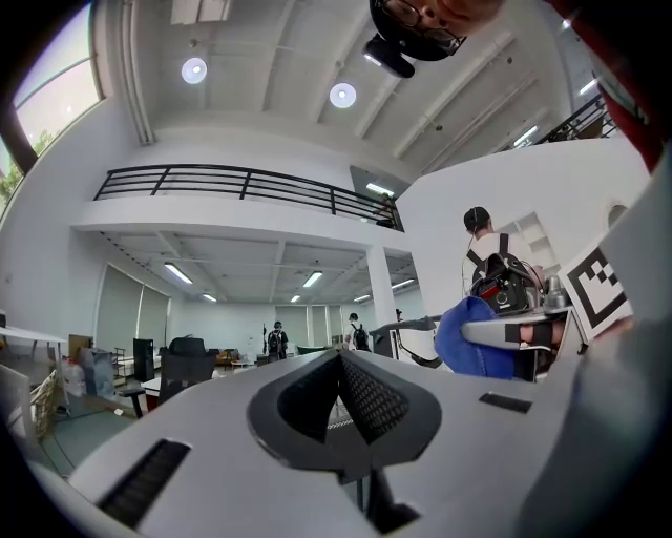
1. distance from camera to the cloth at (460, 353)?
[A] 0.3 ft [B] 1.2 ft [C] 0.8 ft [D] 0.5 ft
[D] 0.5 ft
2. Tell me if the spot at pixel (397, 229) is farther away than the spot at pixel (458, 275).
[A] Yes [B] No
[A] Yes
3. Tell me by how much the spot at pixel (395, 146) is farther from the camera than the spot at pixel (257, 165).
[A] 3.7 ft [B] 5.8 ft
[B] 5.8 ft
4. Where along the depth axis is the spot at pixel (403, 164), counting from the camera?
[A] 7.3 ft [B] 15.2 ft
[B] 15.2 ft
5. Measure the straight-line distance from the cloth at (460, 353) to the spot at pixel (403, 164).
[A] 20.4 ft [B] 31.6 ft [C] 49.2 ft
[A] 20.4 ft
